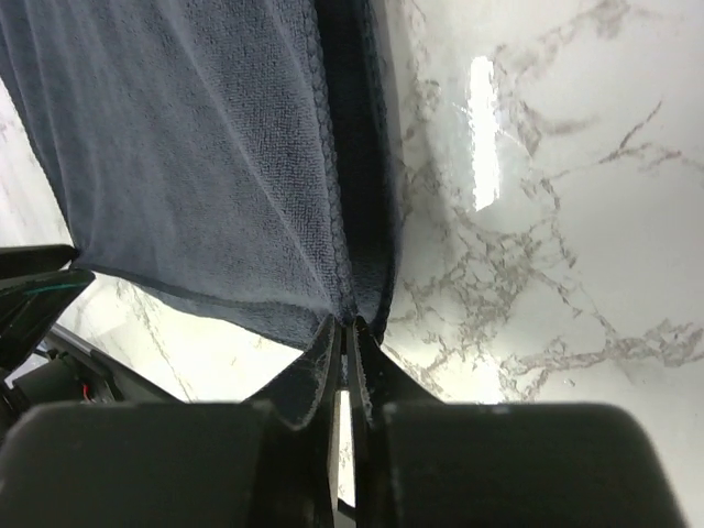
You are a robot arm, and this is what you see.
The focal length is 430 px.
sideways move to the cloth @ column 182, row 120: Left by 7.4 cm.
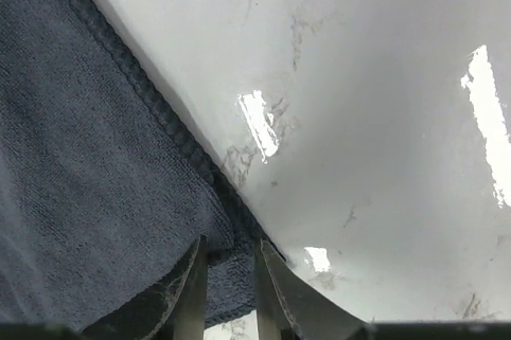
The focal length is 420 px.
sideways move to the cloth @ column 56, row 189: Left by 7.5 cm.
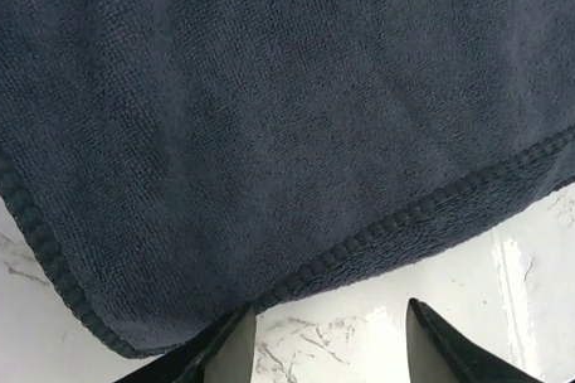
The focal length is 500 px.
sideways move to the cloth @ column 206, row 132: Left by 3.2 cm.
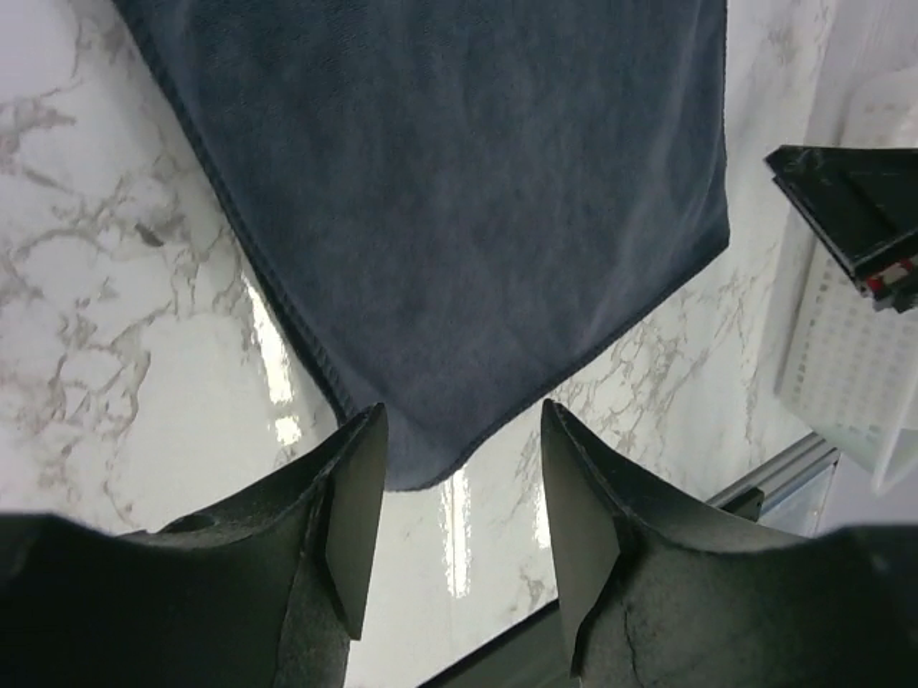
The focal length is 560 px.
sideways move to the white basket @ column 849, row 383: Right by 31.0 cm.
